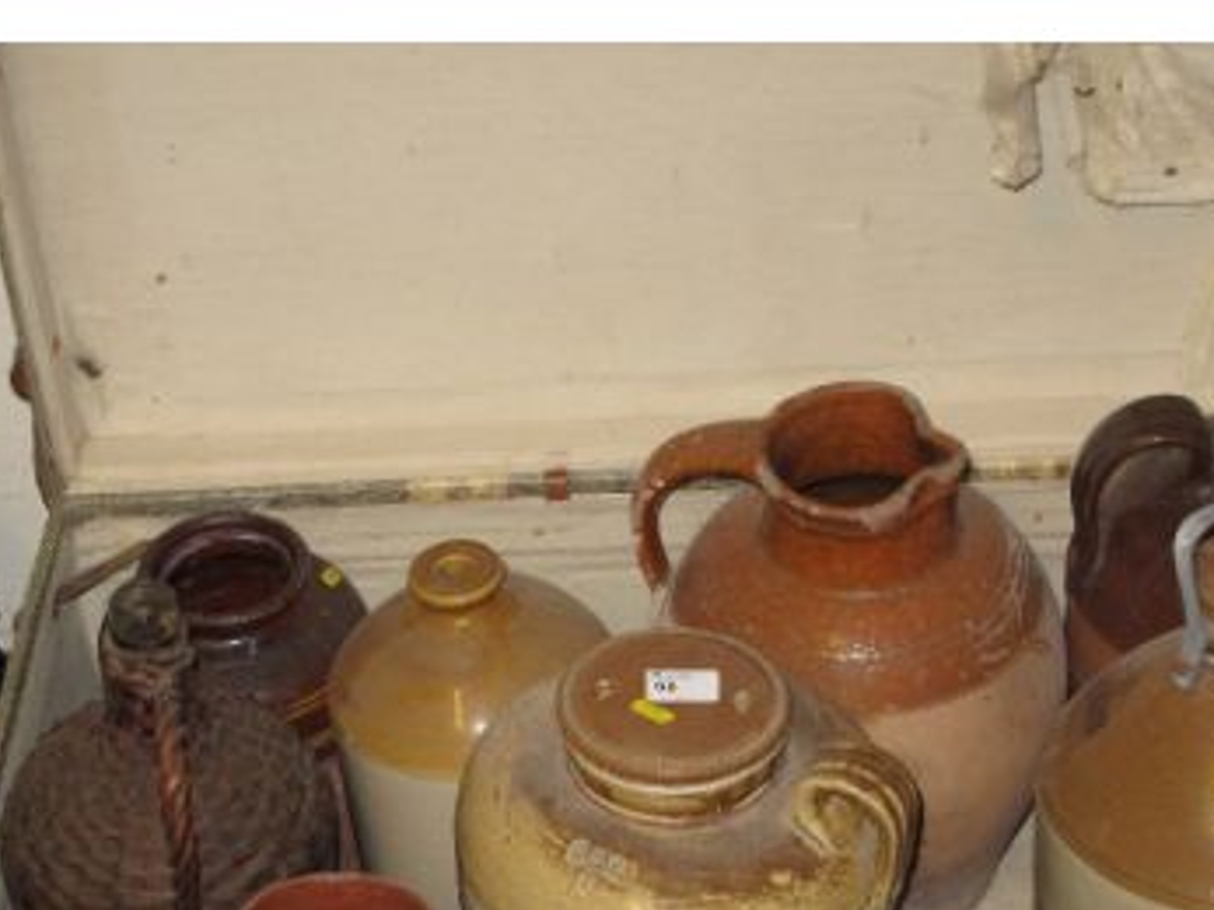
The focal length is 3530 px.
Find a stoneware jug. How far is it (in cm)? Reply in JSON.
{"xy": [879, 610], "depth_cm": 211.6}
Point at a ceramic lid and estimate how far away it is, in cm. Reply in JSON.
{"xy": [673, 712], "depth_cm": 198.1}
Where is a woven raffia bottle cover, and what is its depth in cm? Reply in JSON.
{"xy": [152, 831], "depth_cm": 207.5}
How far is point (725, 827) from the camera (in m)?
1.983
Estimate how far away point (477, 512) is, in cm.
241.1
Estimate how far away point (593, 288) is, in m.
2.390
